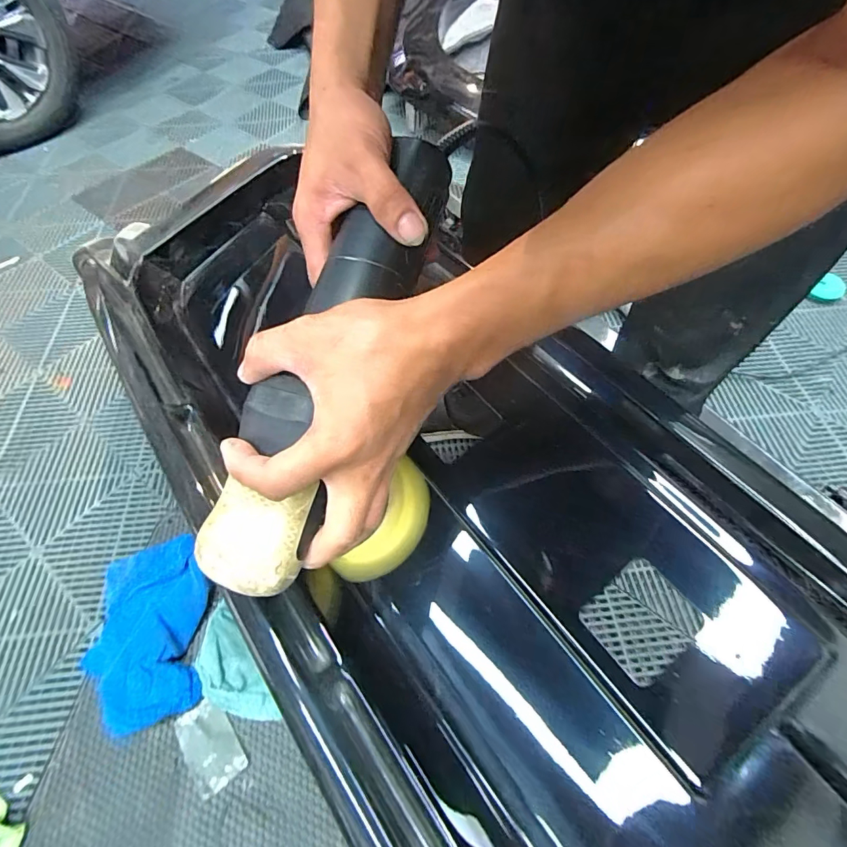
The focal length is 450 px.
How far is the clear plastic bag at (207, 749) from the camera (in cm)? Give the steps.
Opposite edges: (188, 711), (226, 787)
Actual size: about 12.0 cm
Apparent size = sqrt((226 - 188)^2 + (787 - 711)^2) = 85 px
Depth = focal length * actual size / apparent size = 450 * 12.0 / 85 = 63.5 cm
